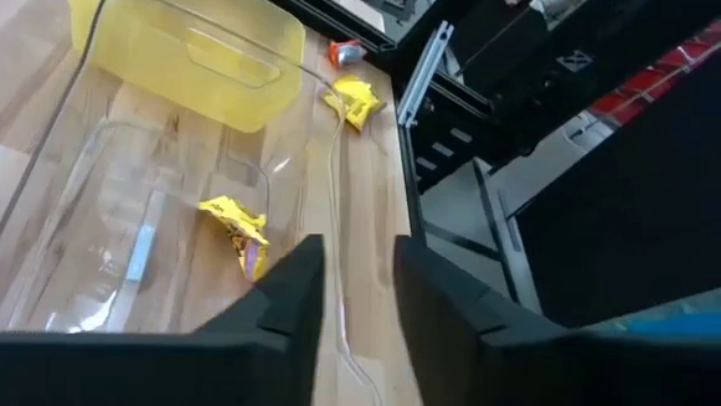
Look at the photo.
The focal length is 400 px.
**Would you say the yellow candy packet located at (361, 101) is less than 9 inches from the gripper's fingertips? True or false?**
False

